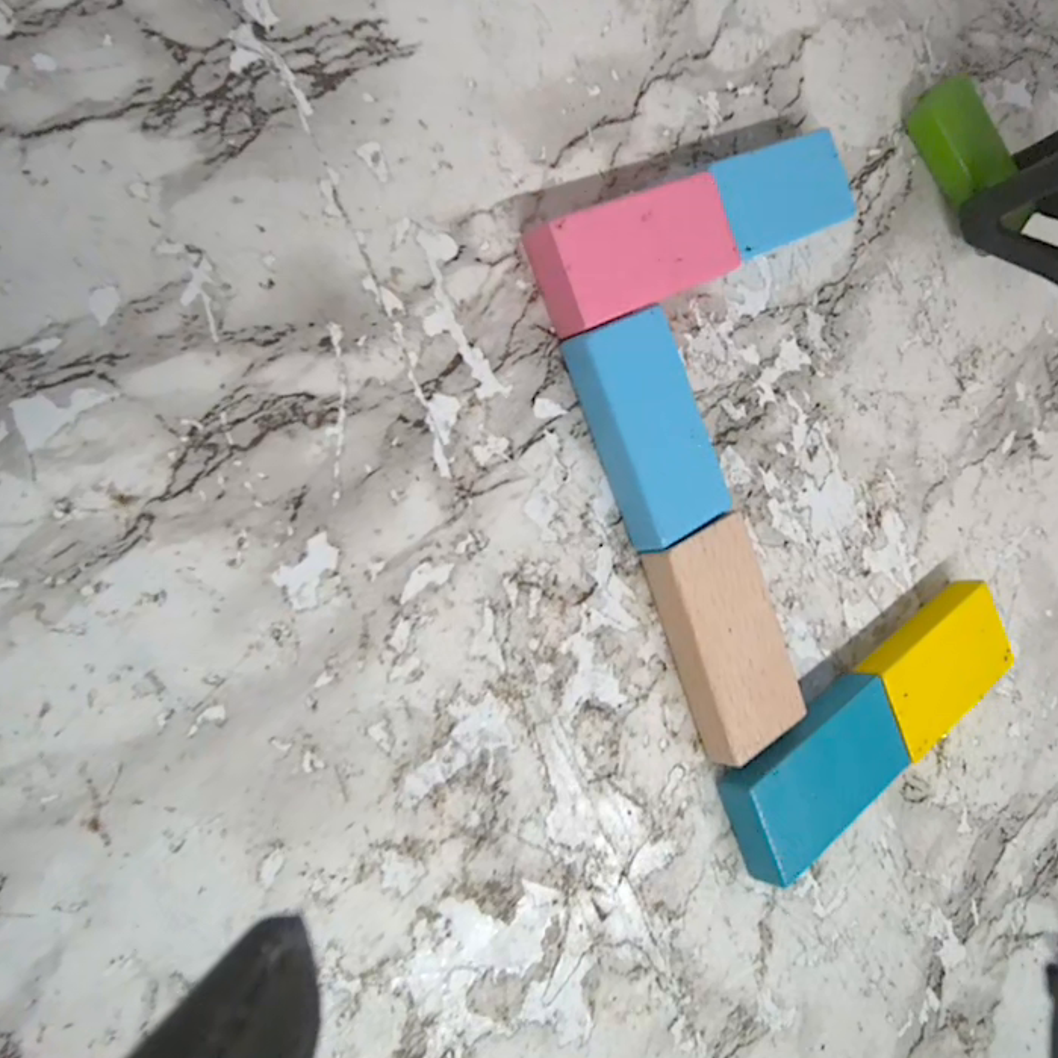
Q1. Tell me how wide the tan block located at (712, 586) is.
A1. 32 millimeters

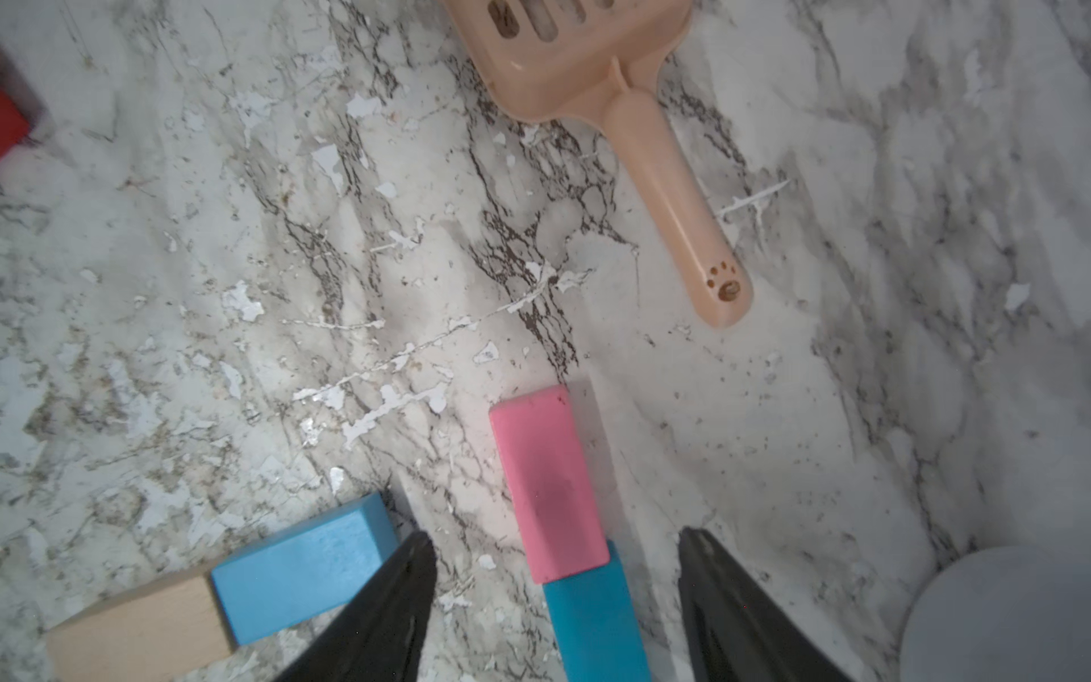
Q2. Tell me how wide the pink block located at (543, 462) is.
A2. 28 millimeters

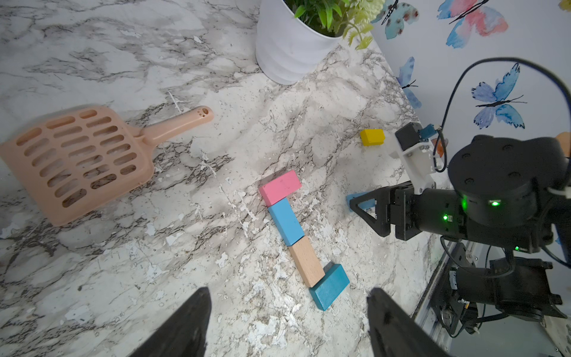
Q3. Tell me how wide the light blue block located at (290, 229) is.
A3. 30 millimeters

